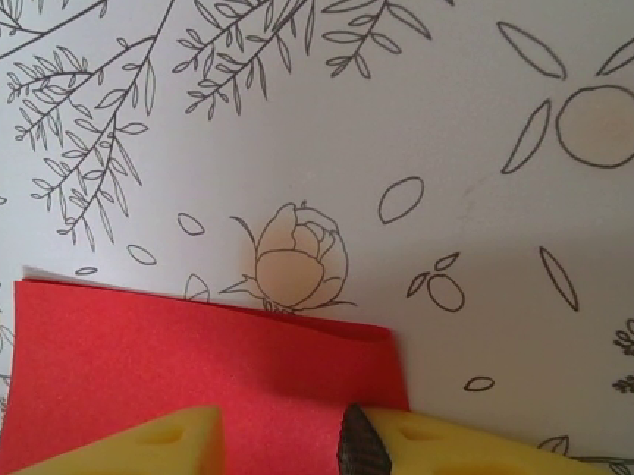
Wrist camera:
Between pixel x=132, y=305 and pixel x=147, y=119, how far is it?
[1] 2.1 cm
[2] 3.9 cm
[2]
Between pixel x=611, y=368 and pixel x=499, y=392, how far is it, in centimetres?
1.5 cm
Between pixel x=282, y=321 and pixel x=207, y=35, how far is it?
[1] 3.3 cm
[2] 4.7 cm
[2]
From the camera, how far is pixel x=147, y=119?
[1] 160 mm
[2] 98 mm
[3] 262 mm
[2]
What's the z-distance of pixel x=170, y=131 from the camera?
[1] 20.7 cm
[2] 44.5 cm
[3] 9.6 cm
[3]
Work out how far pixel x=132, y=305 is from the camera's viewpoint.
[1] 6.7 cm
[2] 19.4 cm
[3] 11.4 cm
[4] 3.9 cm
[3]
